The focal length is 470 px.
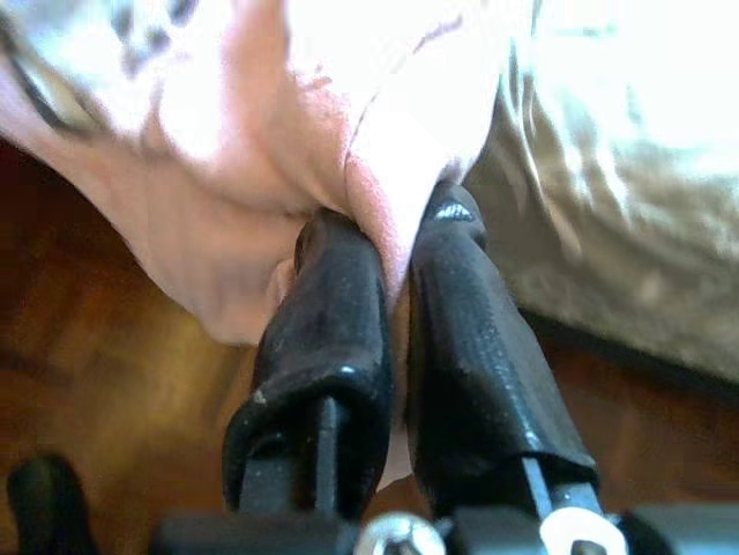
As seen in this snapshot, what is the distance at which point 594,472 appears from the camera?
6.9cm

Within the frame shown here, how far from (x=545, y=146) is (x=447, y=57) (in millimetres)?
292

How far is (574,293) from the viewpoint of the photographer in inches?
17.63

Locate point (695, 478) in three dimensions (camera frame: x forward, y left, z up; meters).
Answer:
(0.864, -0.626, -0.390)

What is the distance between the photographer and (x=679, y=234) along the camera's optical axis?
0.366 m

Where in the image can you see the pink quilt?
(278, 126)

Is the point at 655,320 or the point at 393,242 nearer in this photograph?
the point at 393,242

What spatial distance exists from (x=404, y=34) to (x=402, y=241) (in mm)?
40

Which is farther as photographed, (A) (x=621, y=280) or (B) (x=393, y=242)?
(A) (x=621, y=280)

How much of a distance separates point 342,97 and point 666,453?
1.045 m

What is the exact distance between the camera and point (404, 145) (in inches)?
2.86

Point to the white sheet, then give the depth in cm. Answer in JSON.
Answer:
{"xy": [624, 174], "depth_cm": 35.5}

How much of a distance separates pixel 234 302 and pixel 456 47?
0.254 feet

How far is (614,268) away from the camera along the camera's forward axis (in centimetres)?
40.5

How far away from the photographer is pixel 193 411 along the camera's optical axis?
66.3cm

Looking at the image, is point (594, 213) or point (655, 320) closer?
point (594, 213)

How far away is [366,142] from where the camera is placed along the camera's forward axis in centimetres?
7.1

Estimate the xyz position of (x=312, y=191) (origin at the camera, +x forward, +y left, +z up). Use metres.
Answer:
(0.082, 0.010, 0.014)

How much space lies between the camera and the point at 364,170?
6.9cm
